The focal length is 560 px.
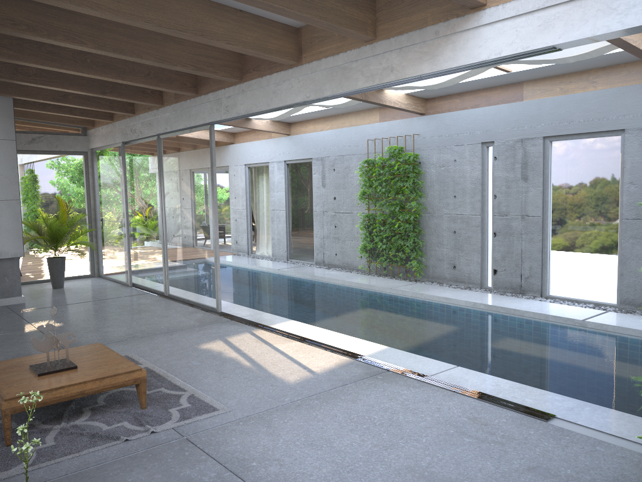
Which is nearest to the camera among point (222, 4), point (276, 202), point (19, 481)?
point (19, 481)

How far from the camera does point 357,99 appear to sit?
30.3ft

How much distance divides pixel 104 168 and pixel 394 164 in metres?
5.85

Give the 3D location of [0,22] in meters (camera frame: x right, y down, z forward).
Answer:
(-3.03, -2.06, 5.25)

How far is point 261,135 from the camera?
14502 mm

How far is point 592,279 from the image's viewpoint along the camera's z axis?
8.10 meters

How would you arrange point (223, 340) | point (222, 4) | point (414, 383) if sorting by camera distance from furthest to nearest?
point (223, 340) > point (222, 4) > point (414, 383)

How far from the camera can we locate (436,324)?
747 cm

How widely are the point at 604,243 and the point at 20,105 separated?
31.5 ft

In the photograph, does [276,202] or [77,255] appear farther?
[276,202]

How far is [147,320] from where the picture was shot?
7.80m

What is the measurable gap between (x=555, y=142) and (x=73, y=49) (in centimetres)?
680

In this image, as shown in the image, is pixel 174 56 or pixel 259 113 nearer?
pixel 174 56

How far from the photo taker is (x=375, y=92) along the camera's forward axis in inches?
371

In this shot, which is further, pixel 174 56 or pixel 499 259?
pixel 499 259

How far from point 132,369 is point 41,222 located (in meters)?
7.77

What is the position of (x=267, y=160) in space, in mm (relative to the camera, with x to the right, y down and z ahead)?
(-1368, -2057, 14193)

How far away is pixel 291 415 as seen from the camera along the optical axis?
14.4 ft

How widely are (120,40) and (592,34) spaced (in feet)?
15.2

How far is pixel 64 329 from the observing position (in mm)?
7393

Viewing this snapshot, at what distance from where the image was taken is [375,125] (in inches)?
439

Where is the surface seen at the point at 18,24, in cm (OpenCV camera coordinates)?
(-291, -208, 534)

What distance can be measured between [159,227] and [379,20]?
590 cm
